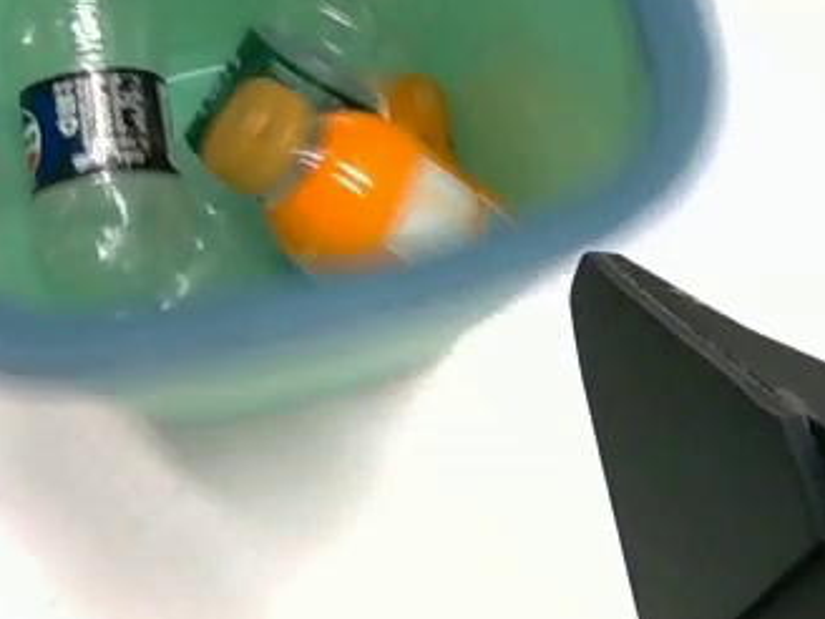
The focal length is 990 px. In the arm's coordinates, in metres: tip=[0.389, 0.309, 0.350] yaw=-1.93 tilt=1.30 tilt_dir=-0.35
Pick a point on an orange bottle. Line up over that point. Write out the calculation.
Orange bottle: pixel (360, 187)
Where the gripper would land: (307, 495)
Gap right in the picture ~ 0.022 m
Gap up in the picture ~ 0.107 m
Picture right, in the arm's axes = (cos(yaw), sin(yaw)) = (cos(-1.93), sin(-1.93)) = (-0.352, -0.936)
Picture up, in the arm's axes = (-sin(yaw), cos(yaw)) = (0.936, -0.352)
Move = gap right * picture right + gap up * picture up = 0.022 * (-0.352, -0.936) + 0.107 * (0.936, -0.352) = (0.092, -0.058) m
Target = tip + move = (0.389, 0.309) + (0.092, -0.058) = (0.481, 0.251) m
Distance to move = sqrt(0.092**2 + (-0.058)**2) = 0.109 m
Lined up before the move (within 0.02 m)? 0.109 >= 0.02, so no
